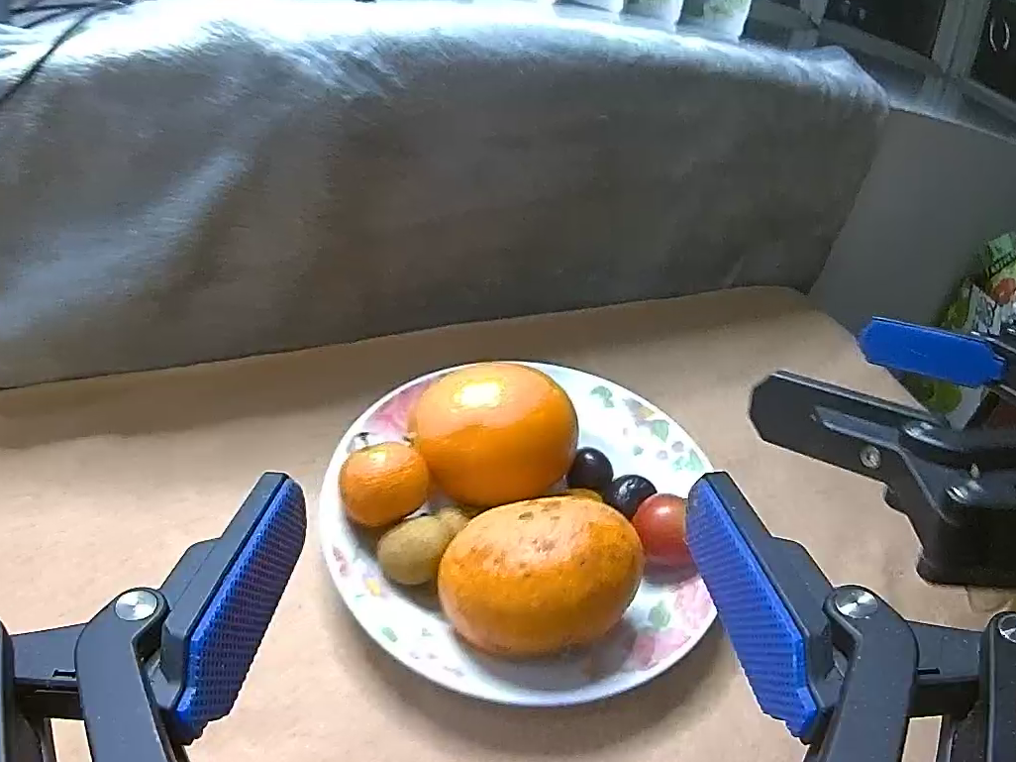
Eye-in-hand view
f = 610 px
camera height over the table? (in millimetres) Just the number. 241
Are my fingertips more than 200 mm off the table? no
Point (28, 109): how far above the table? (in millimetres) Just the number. 164
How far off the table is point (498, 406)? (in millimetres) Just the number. 58
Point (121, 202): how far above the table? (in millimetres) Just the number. 114
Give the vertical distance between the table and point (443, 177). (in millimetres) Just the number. 108
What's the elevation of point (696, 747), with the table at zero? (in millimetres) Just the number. 0
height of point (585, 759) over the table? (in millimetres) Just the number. 0
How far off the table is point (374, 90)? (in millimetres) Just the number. 154
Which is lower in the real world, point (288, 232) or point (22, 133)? point (288, 232)
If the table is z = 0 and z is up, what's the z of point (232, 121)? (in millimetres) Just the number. 145
